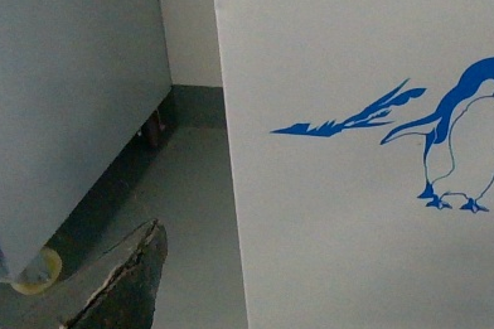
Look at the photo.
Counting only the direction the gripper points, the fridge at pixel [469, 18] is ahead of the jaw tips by 234 mm.
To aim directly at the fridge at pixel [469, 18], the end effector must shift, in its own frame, down.
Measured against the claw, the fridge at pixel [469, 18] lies right.
